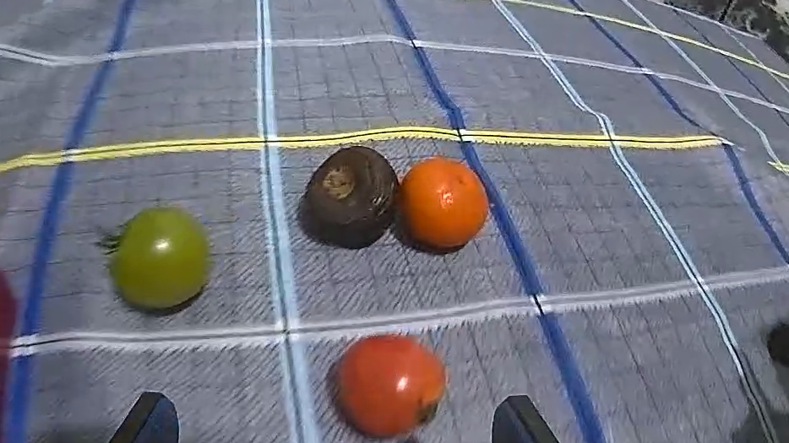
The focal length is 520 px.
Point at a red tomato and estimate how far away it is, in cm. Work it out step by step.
Location: (391, 384)
Endpoints: (347, 424), (425, 346)
Span in pixels = √((425 − 347)² + (424 − 346)²) = 110 px
Real span ≈ 3.5 cm
Distance = focal length × real span / span in pixels = 520 × 3.5 / 110 = 16.5 cm
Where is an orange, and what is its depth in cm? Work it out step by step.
Location: (442, 202)
Endpoints: (426, 158), (456, 249)
Span in pixels = √((456 − 426)² + (249 − 158)²) = 96 px
Real span ≈ 3.9 cm
Distance = focal length × real span / span in pixels = 520 × 3.9 / 96 = 21.1 cm
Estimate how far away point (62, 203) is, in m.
0.22
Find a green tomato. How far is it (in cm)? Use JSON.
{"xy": [160, 257], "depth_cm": 17.1}
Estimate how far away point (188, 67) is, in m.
0.30
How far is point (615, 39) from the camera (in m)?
0.40
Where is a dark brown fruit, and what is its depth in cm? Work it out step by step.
Location: (350, 196)
Endpoints: (339, 247), (357, 146)
Span in pixels = √((357 − 339)² + (247 − 146)²) = 103 px
Real span ≈ 4.2 cm
Distance = focal length × real span / span in pixels = 520 × 4.2 / 103 = 21.2 cm
